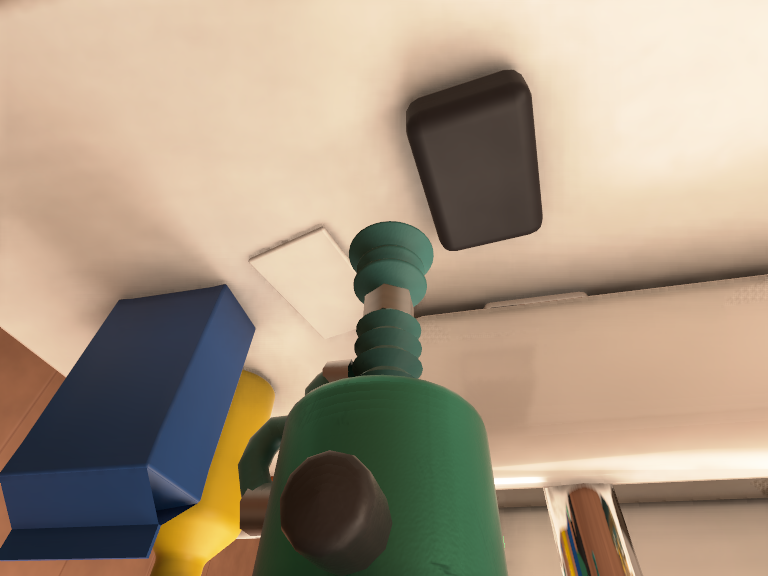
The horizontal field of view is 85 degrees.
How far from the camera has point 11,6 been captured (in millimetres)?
182

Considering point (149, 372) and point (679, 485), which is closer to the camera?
point (149, 372)

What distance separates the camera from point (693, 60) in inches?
7.32

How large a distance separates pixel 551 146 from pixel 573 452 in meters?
0.155

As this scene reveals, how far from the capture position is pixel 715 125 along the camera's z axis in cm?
20.5

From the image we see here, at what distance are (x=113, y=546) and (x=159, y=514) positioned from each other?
0.073ft

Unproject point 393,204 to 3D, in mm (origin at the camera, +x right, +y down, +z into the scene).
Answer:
(5, -48, 244)

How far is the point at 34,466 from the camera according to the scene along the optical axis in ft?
0.711

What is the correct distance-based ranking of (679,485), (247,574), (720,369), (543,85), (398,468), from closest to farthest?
(398,468) → (543,85) → (720,369) → (679,485) → (247,574)

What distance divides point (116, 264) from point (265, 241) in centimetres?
10.9

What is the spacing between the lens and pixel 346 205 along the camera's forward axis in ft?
0.805

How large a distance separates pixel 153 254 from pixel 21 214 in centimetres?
7.7

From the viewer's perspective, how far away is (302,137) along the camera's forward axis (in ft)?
0.714

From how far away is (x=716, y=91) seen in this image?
0.194 m

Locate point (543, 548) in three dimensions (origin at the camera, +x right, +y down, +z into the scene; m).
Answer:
(0.187, 0.306, 0.495)

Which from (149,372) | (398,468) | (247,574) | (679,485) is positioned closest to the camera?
(398,468)

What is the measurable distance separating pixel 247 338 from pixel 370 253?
22.3 cm

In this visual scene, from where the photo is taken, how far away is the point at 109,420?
228 millimetres

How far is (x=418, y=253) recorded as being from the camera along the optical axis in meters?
0.119

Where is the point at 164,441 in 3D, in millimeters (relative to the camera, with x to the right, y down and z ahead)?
(-112, 78, 215)

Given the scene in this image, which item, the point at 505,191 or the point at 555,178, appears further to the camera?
the point at 555,178

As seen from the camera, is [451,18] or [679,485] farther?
[679,485]

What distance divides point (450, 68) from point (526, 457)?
0.632 ft
